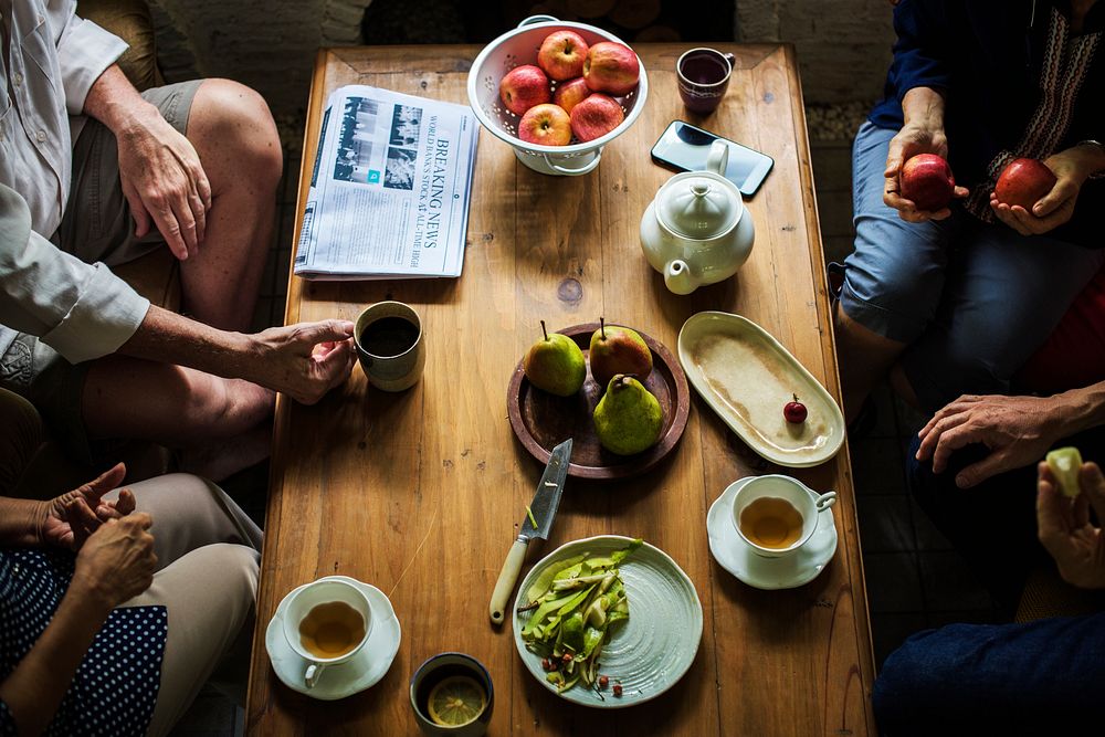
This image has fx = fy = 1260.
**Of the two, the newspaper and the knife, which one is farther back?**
newspaper

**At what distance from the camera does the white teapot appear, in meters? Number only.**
1.43

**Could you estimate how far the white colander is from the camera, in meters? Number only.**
1.58

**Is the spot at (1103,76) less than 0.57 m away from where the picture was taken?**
No.

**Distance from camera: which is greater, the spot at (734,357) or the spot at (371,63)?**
spot at (371,63)

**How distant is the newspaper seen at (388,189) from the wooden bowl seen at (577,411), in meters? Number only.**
0.39

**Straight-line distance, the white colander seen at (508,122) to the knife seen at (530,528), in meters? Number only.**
0.53

